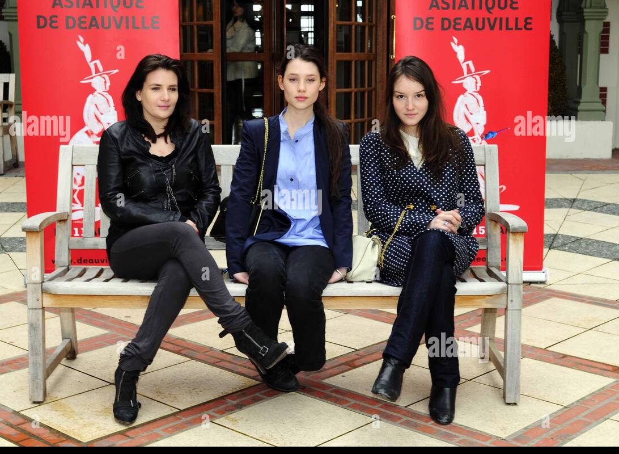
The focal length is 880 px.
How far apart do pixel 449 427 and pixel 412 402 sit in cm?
28

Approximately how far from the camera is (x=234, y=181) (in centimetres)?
381

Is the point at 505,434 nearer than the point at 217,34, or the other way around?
the point at 505,434

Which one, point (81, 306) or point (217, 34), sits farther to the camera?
point (217, 34)

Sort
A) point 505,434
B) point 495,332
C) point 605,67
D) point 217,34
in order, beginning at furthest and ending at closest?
point 605,67 > point 217,34 > point 495,332 > point 505,434

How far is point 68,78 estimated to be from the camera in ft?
16.9

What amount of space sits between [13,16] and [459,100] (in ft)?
23.1

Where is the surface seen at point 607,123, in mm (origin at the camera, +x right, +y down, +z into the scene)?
(3759, -1306, 11251)

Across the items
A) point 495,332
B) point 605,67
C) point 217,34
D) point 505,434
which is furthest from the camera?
point 605,67

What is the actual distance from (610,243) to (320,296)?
381 cm

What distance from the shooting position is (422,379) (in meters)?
3.93

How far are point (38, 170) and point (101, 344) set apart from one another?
4.54ft

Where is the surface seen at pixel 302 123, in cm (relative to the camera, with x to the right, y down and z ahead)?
(-3, -45, 384)

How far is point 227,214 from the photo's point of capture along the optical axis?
3.79m

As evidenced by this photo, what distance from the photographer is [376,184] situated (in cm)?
383

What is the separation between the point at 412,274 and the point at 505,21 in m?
2.30

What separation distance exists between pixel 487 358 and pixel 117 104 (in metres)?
2.60

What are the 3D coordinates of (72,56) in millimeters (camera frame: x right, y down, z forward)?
(-1386, -995, 5144)

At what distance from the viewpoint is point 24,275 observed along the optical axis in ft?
18.3

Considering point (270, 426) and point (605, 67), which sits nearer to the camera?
point (270, 426)

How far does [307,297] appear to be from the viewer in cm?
345

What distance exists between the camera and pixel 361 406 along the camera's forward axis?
3.60m

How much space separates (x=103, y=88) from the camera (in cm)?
520
